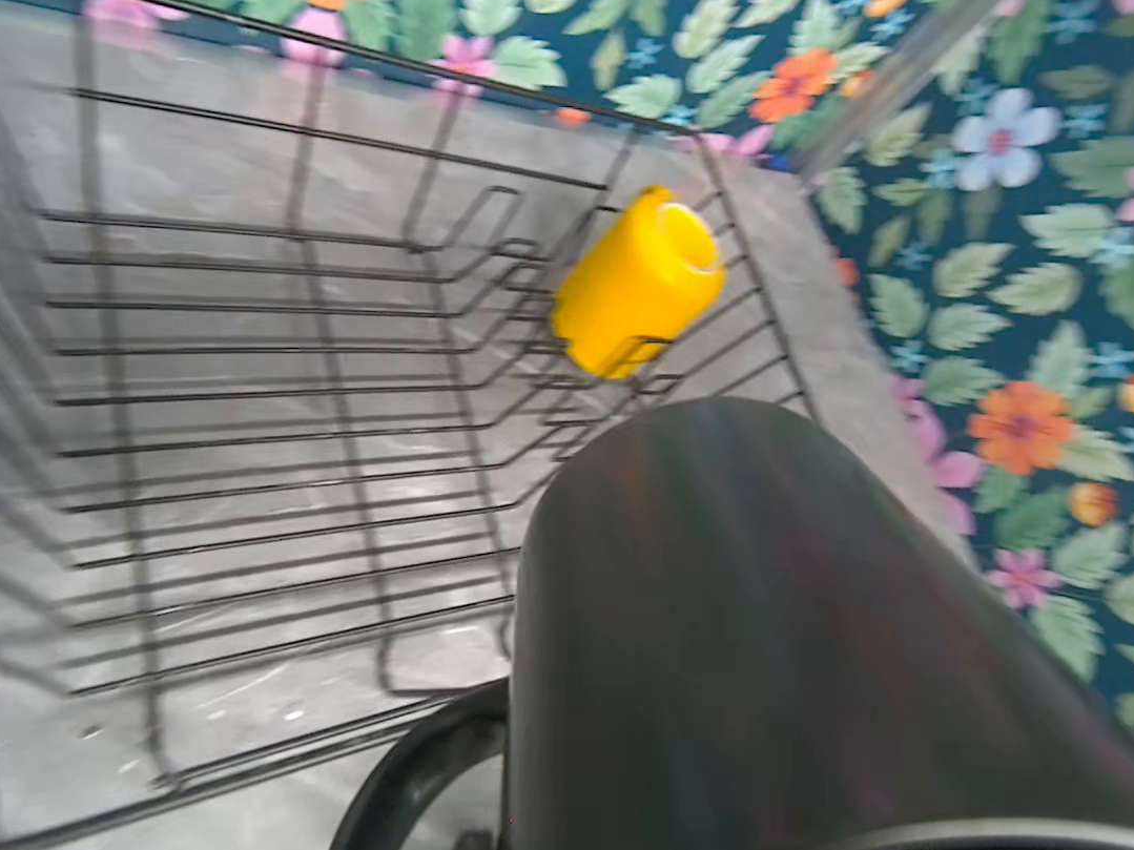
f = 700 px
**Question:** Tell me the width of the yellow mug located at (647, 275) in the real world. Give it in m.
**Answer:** 0.077

